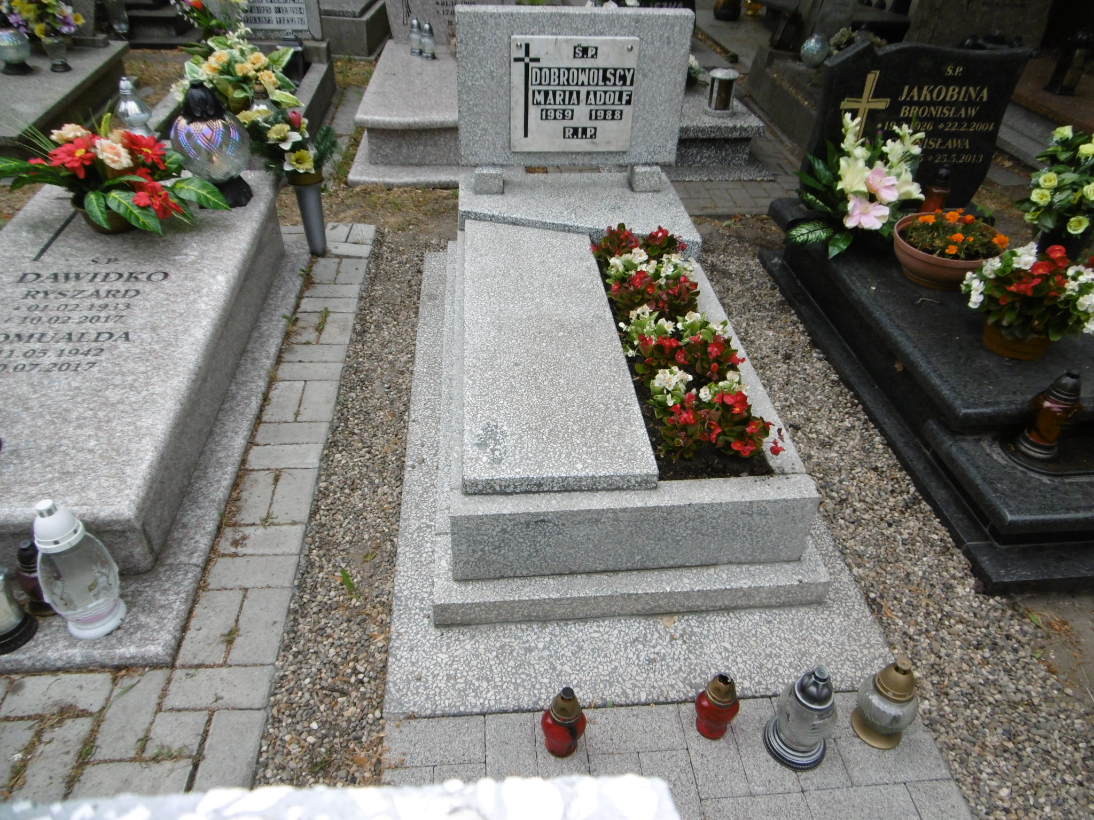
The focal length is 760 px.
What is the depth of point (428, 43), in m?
4.357
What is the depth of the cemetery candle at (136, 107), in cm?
348.1
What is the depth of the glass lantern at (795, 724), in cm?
144.9
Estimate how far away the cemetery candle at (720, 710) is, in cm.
149.1
